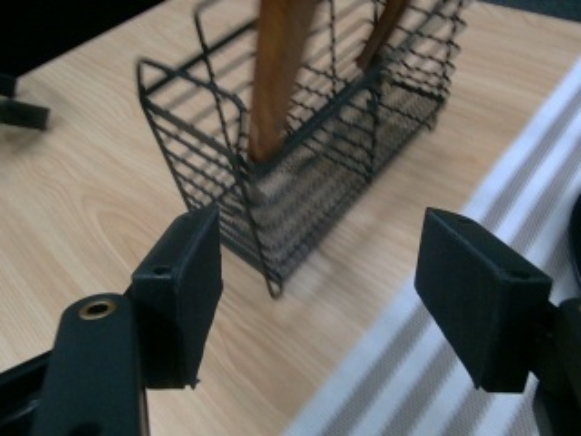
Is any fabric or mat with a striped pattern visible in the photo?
Yes, one is visible.
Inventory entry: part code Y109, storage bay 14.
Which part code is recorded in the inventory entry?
Y109
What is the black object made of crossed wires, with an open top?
A wire basket or rack.
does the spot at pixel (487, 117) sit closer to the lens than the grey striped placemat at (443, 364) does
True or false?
False
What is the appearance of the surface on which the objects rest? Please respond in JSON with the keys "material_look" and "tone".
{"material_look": "wood grain", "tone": "light"}
